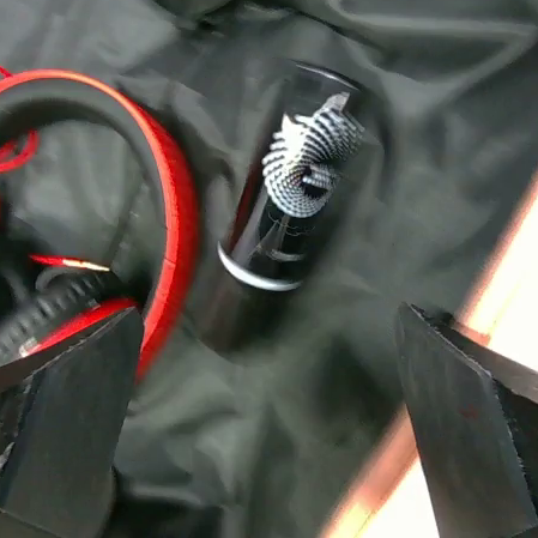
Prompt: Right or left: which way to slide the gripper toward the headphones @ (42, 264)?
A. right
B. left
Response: B

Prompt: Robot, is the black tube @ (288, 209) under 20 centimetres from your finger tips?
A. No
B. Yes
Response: B

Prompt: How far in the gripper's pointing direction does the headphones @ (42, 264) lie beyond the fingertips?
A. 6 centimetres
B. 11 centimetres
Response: B

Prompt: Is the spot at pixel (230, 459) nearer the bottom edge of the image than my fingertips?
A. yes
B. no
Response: A

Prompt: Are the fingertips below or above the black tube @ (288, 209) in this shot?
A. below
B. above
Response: A

